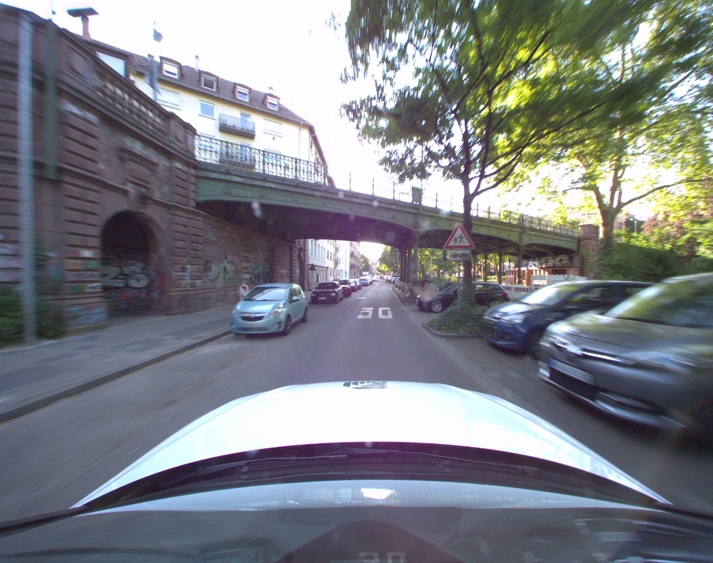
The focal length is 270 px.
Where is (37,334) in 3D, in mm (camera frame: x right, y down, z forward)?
(-7274, 1201, 5995)

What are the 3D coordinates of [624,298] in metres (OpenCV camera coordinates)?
(3.71, 0.27, 3.77)

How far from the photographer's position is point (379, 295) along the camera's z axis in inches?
936

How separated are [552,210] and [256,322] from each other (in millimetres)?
20656

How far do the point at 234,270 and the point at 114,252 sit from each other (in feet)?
17.1

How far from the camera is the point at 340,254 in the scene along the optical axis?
61.4 meters

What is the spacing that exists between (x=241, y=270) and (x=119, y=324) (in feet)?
23.3

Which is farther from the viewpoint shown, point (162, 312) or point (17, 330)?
point (162, 312)

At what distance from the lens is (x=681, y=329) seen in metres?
2.60

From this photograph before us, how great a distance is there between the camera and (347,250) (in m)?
76.4

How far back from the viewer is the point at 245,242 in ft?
50.7

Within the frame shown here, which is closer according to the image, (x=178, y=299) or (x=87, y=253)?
(x=87, y=253)

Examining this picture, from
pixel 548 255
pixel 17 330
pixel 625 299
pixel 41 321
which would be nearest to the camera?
pixel 625 299

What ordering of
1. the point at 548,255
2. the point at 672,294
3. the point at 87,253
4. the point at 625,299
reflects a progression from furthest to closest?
the point at 548,255 → the point at 87,253 → the point at 625,299 → the point at 672,294

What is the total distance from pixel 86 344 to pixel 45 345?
752 millimetres

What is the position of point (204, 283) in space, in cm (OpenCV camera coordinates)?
(-719, 17, 1224)

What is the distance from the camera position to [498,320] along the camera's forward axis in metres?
5.55

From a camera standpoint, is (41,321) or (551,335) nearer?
(551,335)

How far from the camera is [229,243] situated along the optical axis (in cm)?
1414

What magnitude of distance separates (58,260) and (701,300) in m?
12.2

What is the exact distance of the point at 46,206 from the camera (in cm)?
656

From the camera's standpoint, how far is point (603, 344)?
9.29ft

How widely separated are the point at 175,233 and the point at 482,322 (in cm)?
1122
